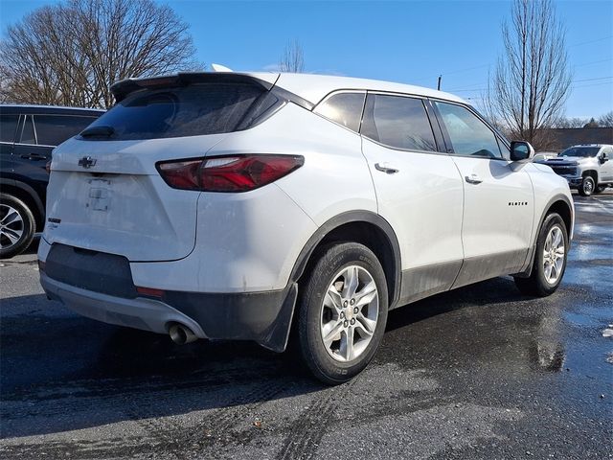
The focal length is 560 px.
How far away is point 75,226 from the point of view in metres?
3.28

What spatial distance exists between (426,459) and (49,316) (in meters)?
3.37

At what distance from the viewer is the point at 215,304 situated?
9.11 ft

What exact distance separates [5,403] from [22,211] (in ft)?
14.2

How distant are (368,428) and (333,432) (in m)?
0.18

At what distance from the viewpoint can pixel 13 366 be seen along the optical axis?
141 inches

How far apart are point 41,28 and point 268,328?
35.8m

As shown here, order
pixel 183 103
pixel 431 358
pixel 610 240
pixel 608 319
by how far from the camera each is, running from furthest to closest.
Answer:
pixel 610 240
pixel 608 319
pixel 431 358
pixel 183 103

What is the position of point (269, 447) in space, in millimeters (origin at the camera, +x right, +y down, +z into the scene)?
(-174, 1024, 2662)

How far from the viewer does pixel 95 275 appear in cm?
306

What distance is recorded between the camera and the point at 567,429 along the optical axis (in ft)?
9.44

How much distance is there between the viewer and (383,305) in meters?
3.50

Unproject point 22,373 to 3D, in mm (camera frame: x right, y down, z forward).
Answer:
(-1751, 883, 3477)

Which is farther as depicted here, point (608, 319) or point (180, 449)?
point (608, 319)

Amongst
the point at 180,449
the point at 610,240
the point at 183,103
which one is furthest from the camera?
the point at 610,240

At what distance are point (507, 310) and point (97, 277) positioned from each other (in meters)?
3.57

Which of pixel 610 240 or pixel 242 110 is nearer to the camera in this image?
pixel 242 110

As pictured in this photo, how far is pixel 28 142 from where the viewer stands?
698 cm

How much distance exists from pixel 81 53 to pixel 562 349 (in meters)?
34.4

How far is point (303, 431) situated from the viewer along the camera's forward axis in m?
2.81

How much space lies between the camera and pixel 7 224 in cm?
684

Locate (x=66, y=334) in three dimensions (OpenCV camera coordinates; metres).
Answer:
(-1.78, 0.78, 4.17)

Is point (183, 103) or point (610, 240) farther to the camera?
point (610, 240)
